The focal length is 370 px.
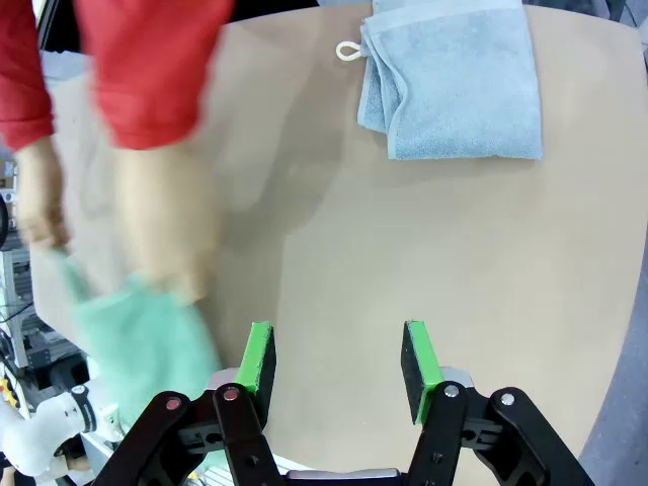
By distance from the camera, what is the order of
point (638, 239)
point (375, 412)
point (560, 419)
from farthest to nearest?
point (375, 412)
point (560, 419)
point (638, 239)

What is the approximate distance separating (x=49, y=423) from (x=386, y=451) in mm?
770

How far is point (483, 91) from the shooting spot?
11.88 inches

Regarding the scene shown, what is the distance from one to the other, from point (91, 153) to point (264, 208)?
427 millimetres

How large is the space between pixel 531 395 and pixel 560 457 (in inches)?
12.90

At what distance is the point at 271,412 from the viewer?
468 mm

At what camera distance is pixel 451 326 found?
1.189 ft

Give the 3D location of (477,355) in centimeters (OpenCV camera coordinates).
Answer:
(15.9, 11.0, 35.3)

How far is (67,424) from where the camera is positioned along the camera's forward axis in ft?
2.147

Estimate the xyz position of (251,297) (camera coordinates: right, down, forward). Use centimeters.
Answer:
(-9.5, 5.8, 45.9)

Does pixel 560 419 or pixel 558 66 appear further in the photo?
pixel 560 419

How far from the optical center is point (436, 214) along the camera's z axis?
1.177 ft

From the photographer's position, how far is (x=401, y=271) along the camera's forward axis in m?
0.379

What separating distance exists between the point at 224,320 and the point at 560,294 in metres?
0.414

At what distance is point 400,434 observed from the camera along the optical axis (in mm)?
395

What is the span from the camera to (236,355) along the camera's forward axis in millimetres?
481

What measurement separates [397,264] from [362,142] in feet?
0.447

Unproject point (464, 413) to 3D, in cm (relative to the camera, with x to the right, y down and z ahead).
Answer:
(3.8, 4.4, 8.9)

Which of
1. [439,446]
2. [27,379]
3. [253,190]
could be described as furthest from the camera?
[27,379]

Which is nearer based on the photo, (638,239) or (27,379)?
(638,239)

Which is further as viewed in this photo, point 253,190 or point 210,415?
point 253,190

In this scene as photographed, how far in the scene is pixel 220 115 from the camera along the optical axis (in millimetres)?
454
